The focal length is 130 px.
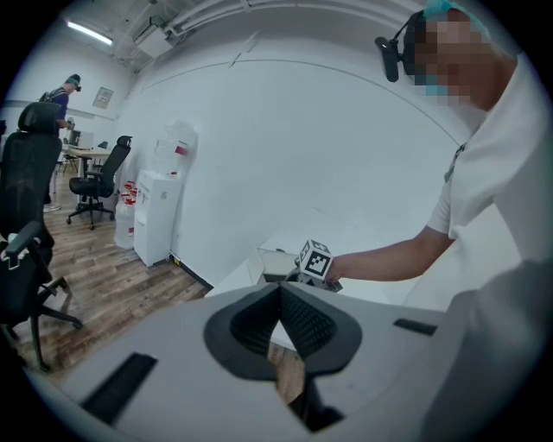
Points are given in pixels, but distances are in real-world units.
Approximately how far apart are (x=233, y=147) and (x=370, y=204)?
3.143 ft

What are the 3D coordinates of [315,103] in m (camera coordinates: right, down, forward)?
(0.246, -0.760, 0.656)

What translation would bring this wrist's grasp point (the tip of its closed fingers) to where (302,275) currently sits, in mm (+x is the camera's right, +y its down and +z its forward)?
(58, 94, 214)

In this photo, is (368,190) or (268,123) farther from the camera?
(268,123)

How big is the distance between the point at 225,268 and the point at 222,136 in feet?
3.321

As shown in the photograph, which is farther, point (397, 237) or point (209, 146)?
point (209, 146)

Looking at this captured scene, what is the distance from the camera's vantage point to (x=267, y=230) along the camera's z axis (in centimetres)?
82.6

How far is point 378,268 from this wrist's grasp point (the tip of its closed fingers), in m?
0.304

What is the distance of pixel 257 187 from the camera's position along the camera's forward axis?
810mm

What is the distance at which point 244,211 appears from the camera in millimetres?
848

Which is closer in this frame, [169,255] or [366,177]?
[366,177]

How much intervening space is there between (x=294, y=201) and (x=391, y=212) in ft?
1.991

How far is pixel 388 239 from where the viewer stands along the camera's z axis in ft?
2.153

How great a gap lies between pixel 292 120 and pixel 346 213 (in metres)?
0.671

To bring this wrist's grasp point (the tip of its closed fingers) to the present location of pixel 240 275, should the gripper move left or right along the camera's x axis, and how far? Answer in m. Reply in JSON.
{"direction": "left", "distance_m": 0.138}

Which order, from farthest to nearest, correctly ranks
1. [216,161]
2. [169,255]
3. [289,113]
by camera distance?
[169,255] > [216,161] > [289,113]

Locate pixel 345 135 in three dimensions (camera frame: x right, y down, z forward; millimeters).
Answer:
(404, -506, 650)

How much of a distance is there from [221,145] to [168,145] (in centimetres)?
41.1

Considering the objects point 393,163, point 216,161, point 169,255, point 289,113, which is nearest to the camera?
point 393,163

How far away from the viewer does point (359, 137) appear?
2.066 feet

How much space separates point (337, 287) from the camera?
1.084 feet

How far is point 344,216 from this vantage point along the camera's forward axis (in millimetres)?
709

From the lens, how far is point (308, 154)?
2.348ft

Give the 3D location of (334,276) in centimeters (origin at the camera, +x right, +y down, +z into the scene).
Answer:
(15.6, 15.6, 32.3)

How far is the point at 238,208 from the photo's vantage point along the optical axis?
85.6 cm

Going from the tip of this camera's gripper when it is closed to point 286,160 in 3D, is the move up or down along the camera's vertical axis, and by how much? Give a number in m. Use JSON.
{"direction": "up", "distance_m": 0.419}

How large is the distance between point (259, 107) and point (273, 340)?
1195 millimetres
